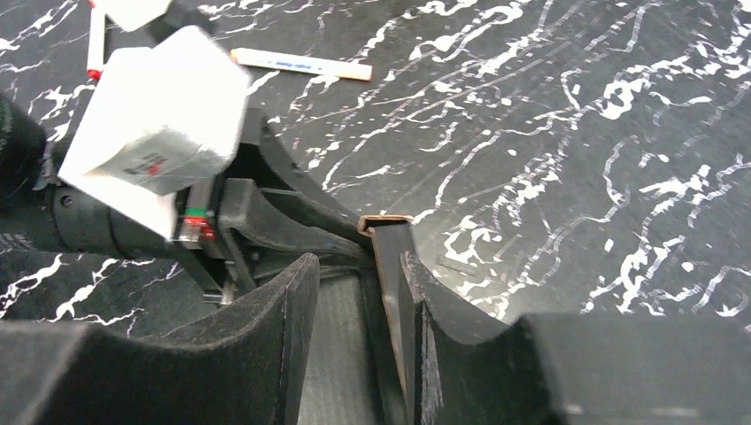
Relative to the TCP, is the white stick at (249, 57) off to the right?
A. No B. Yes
A

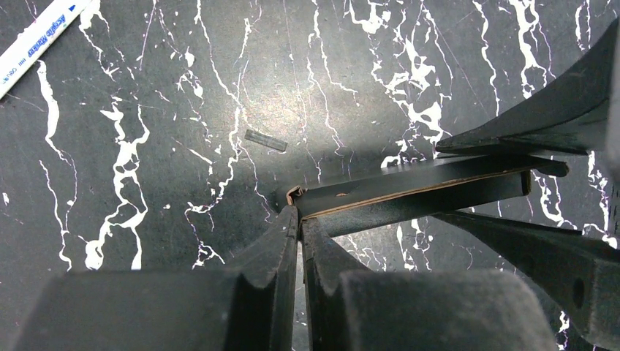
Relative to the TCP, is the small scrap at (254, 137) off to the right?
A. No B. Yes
A

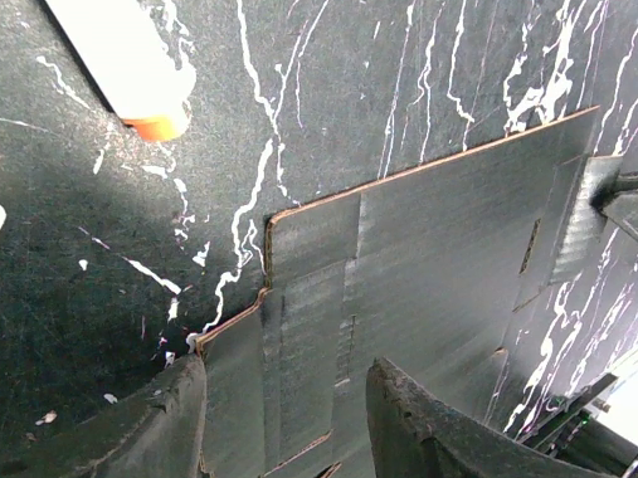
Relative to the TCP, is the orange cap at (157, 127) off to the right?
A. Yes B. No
B

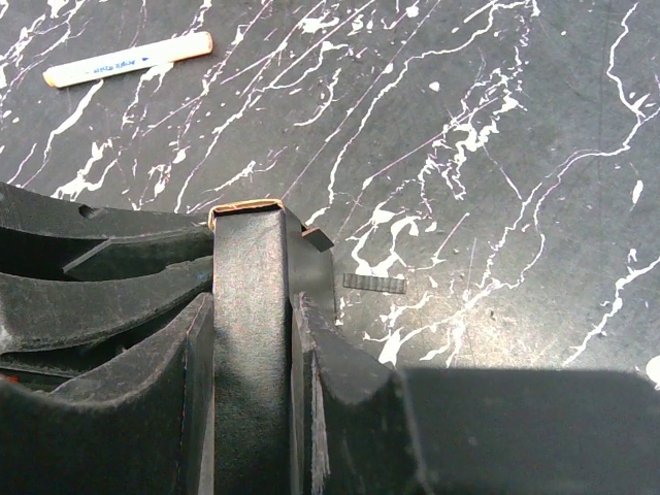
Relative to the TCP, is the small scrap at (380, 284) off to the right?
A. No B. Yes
B

